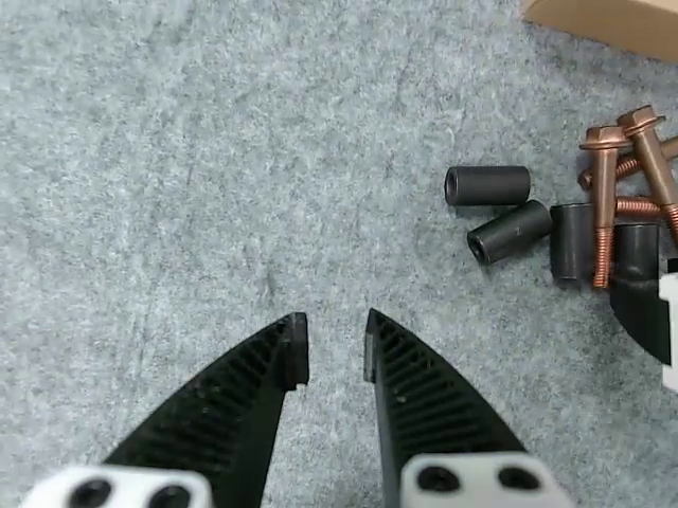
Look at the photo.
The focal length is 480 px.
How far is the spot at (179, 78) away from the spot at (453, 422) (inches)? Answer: Around 7.3in.
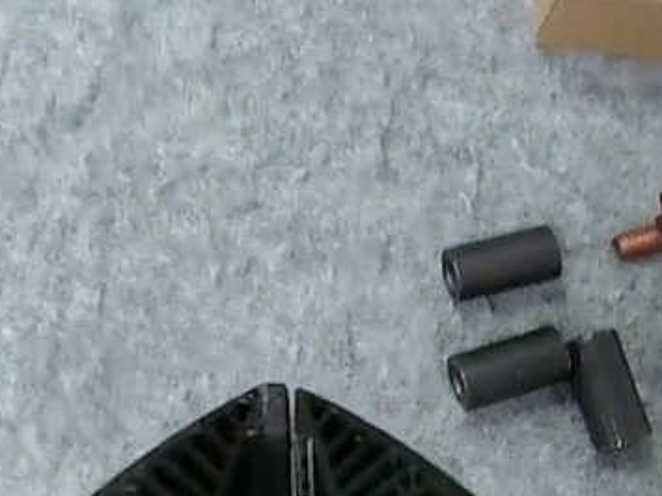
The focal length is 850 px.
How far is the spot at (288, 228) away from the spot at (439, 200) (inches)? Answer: Around 2.0in.
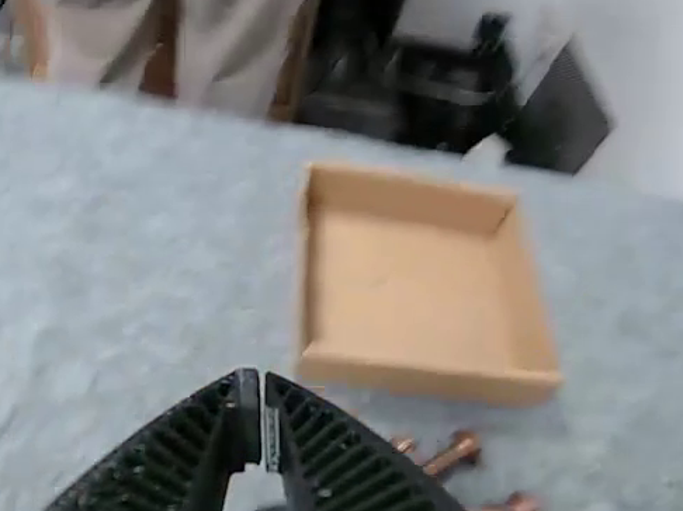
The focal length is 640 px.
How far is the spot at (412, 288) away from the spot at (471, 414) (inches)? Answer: Around 3.7in.
